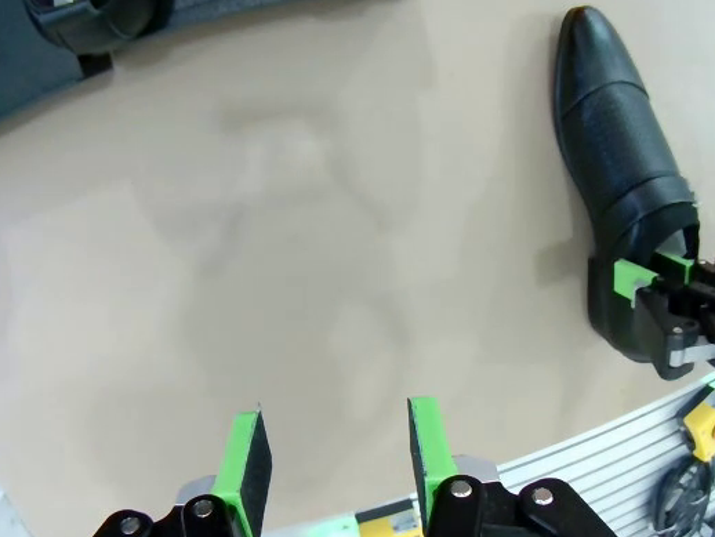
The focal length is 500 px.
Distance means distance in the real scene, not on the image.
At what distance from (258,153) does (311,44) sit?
8.7 cm

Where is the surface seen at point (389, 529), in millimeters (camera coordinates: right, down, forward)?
(41, 305, 535)

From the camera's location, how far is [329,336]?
1.232 feet

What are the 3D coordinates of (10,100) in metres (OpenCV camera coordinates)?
(-0.215, -0.110, 0.249)

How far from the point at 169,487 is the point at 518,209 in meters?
0.372

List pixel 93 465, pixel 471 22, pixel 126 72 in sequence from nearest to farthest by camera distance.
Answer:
pixel 126 72, pixel 471 22, pixel 93 465

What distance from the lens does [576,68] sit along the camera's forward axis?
326mm

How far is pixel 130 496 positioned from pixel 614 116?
50.0cm

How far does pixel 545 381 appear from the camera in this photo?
410 millimetres

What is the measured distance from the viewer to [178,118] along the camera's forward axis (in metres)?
0.328

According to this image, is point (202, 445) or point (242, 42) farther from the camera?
point (202, 445)

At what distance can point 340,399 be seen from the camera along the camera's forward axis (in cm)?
38.8

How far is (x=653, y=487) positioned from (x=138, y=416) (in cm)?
73.6

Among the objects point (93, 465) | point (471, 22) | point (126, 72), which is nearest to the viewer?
point (126, 72)

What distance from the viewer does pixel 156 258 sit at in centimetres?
34.6

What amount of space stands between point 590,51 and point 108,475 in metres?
0.520

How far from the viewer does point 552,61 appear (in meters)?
0.354

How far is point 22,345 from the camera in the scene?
1.126ft

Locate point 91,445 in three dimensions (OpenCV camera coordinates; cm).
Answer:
(-22.7, 15.0, 36.8)

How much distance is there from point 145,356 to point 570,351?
35.3 centimetres

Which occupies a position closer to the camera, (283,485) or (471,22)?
(471,22)

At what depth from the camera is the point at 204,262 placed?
0.352m
